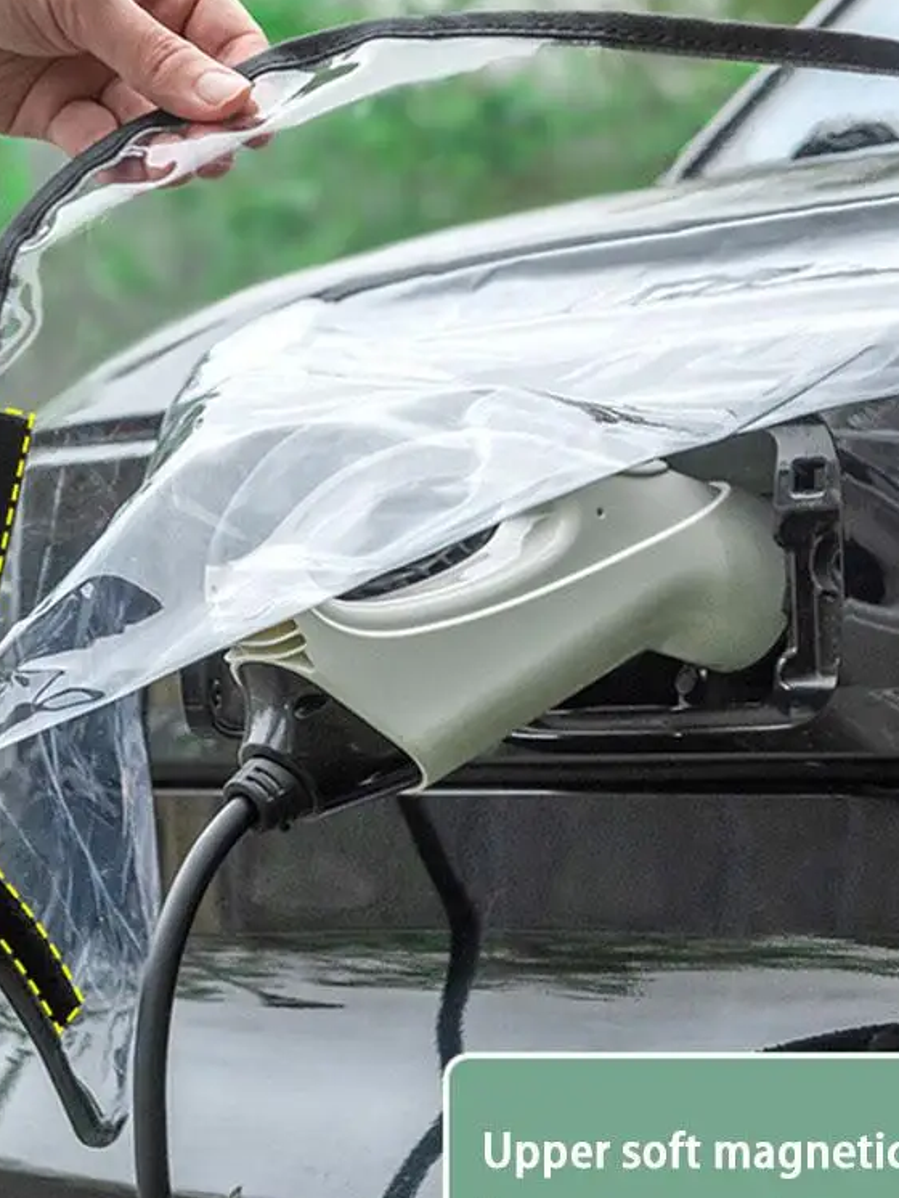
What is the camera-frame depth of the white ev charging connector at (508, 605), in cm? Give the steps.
Opposite edges: (237, 675), (736, 489)
Real size across the line of sight ≈ 16.9 cm
Size in the image = sqrt((736 - 237)^2 + (675 - 489)^2) = 533 px
Focal length ≈ 4500 px
Depth = focal length * real size / size in the image = 4500 * 16.9 / 533 = 142.7 cm
